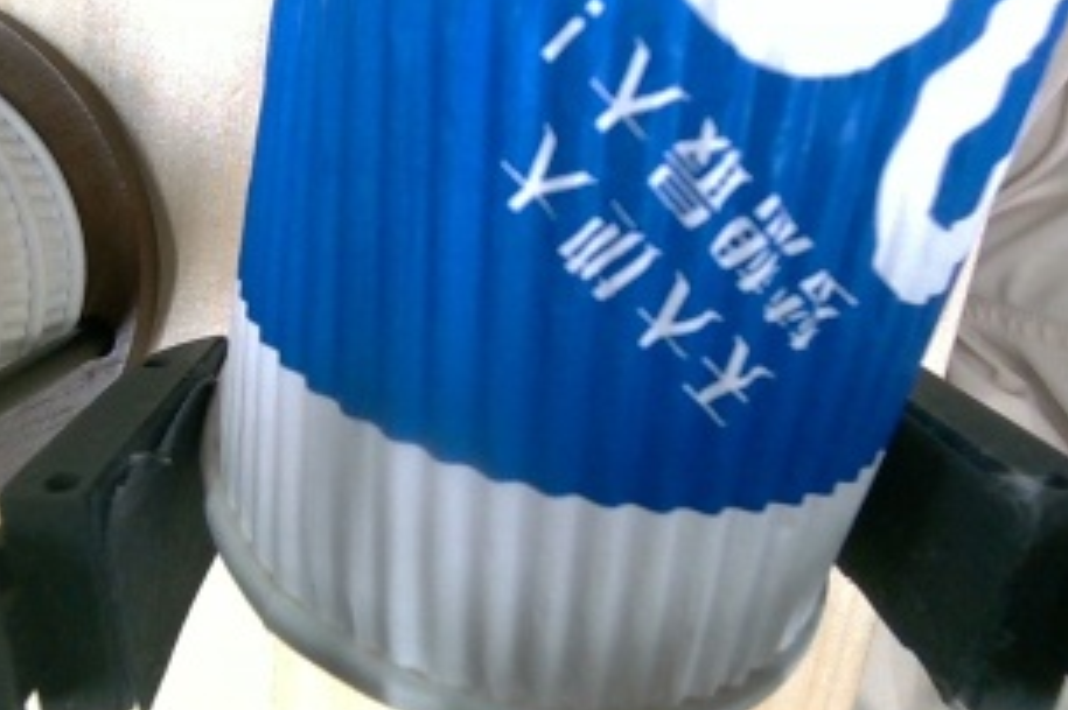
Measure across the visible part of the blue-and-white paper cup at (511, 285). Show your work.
True size ≈ 4.9 cm
Edge pixels: (245, 248), (921, 342)
Size in the image = √((921 - 245)² + (342 - 248)²) = 683 px
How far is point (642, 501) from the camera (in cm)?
4.8
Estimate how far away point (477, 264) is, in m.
0.044
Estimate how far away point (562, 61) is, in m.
0.039
